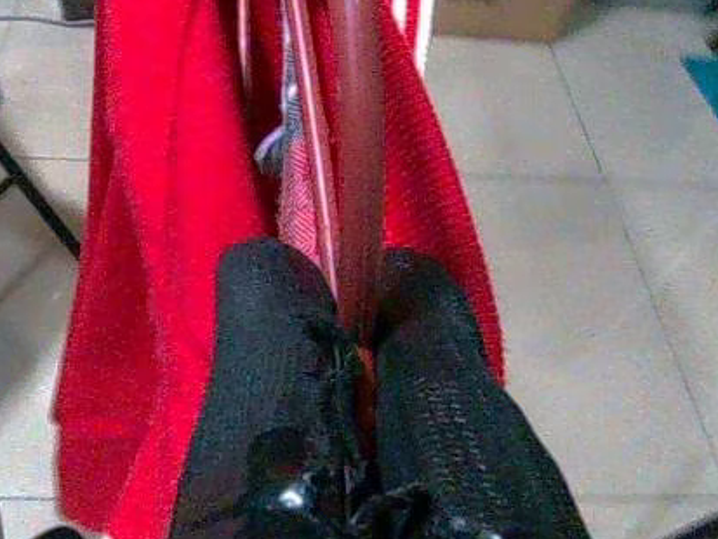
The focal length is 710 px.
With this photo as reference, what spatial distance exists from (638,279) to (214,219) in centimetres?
108.1

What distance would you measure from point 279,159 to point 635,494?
0.911m

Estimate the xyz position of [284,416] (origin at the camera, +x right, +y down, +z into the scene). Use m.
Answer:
(-0.007, 0.013, 0.062)

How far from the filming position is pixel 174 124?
0.136 m

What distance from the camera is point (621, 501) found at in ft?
2.980

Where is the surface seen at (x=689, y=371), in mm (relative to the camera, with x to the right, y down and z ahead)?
(458, 141, 1029)

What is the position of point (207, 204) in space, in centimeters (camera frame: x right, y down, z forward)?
(-2.9, -1.2, 12.9)

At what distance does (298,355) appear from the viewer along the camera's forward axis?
6.8 cm

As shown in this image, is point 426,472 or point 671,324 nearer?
point 426,472

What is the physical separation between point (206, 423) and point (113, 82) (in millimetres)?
102

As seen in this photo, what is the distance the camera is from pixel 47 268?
96.4 cm

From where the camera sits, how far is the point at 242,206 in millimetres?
128

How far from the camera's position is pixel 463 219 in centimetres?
11.3

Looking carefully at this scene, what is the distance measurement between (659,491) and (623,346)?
0.201 meters

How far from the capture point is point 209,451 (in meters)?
0.062

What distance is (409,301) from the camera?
0.263ft

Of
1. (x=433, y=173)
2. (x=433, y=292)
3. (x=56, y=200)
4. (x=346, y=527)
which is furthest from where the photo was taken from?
(x=56, y=200)

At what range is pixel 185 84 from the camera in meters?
0.139

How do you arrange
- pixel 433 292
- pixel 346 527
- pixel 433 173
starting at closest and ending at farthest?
1. pixel 346 527
2. pixel 433 292
3. pixel 433 173

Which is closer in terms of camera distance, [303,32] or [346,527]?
[346,527]

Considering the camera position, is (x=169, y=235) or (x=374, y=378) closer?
(x=374, y=378)

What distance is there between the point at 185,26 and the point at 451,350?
10.3 cm

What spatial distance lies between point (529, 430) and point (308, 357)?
22mm
